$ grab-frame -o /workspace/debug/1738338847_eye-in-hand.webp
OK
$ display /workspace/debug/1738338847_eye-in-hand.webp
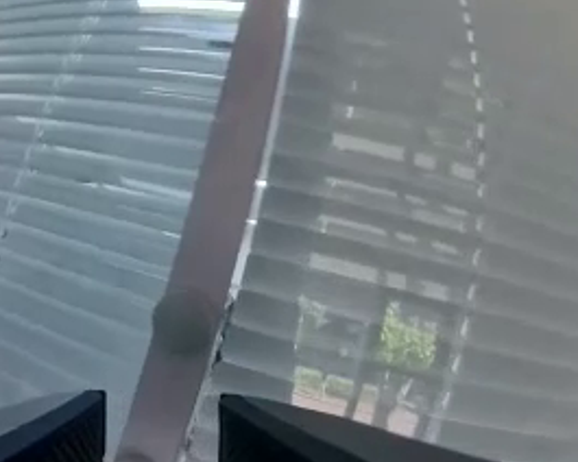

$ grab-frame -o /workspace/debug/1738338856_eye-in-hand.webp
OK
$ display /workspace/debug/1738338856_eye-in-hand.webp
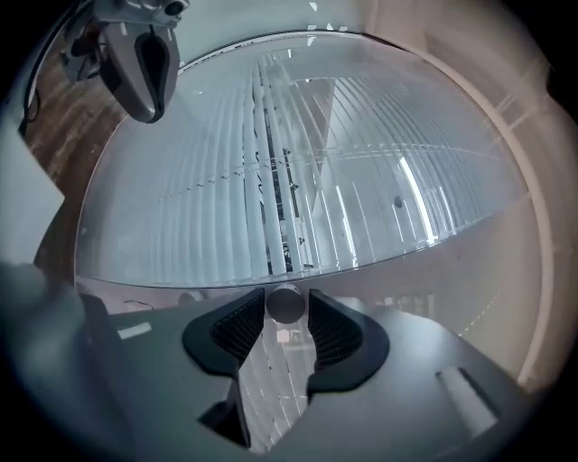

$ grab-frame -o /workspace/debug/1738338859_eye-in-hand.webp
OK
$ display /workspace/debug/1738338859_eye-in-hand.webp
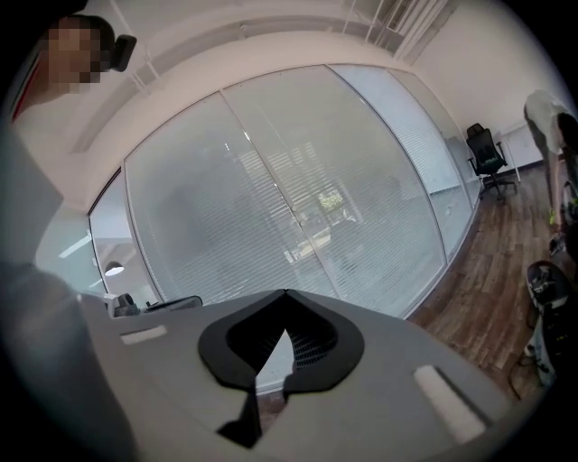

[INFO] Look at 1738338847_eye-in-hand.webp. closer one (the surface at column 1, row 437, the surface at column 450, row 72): the surface at column 1, row 437
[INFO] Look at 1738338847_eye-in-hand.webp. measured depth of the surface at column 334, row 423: 8.3 centimetres
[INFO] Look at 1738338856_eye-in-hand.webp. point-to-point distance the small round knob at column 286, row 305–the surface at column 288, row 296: 0.8 centimetres
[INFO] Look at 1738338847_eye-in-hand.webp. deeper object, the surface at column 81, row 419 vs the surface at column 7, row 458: the surface at column 81, row 419
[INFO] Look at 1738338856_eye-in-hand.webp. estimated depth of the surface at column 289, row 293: 9.5 centimetres
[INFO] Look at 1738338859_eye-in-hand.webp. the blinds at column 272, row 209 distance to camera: 64.6 centimetres
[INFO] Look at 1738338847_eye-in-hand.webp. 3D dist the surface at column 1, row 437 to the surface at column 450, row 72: 29.5 centimetres
